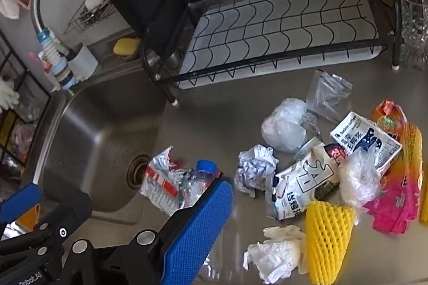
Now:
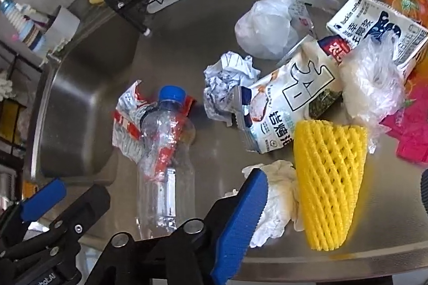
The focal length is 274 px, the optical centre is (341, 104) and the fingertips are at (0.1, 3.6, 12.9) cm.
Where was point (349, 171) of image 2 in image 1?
[342, 235]
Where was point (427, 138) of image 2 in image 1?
[394, 217]
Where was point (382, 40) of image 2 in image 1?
[368, 151]
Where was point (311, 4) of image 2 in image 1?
[318, 114]
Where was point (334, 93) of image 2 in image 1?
[333, 183]
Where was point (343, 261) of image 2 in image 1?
out of view
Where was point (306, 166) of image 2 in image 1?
[314, 230]
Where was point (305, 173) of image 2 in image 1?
[313, 235]
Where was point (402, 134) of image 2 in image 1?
[377, 213]
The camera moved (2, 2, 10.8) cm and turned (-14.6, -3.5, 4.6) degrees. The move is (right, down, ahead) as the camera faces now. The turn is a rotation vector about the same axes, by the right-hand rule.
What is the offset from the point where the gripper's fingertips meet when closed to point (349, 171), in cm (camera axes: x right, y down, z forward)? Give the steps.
Match in image 1: (342, 235)
Lens distortion: too large to triangulate
Depth ≈ 17.6 cm
Right of the camera = (x − centre x) × depth ÷ focal length = (349 − 341) × 17.6 ÷ 274 = 0.5 cm
Down from the camera = (y − centre y) × depth ÷ focal length = (171 − 104) × 17.6 ÷ 274 = 4.3 cm
Offset = (right, down, depth) − fingertips = (0.5, 4.3, 17.6) − (0.1, 3.6, 12.9) = (0.4, 0.7, 4.7) cm
Between the fingers? no
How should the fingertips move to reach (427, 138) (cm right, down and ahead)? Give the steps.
Match in image 1: (394, 217)
Lens distortion: too large to triangulate
Depth ≈ 20.4 cm
Right of the camera ≈ 6.7 cm
Down from the camera ≈ 2.7 cm
Offset = (right, down, depth) − fingertips = (6.7, 2.7, 20.4) − (0.1, 3.6, 12.9) = (6.6, -0.9, 7.5) cm
Between the fingers? no
